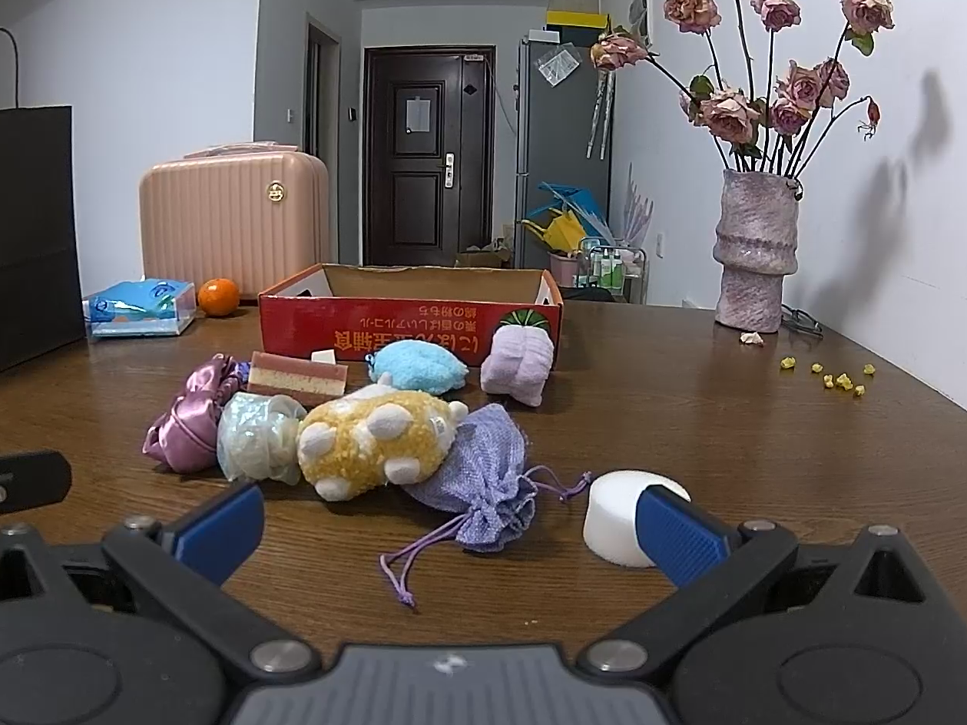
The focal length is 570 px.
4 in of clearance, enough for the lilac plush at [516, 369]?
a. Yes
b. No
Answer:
a.
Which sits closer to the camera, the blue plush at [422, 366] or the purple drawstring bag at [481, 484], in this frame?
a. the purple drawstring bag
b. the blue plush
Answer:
a.
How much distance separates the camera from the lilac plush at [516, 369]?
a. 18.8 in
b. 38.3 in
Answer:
a.
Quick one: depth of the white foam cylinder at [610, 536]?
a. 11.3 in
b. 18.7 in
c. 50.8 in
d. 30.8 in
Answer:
a.
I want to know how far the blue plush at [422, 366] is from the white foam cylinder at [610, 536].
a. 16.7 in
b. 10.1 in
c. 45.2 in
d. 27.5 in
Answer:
b.
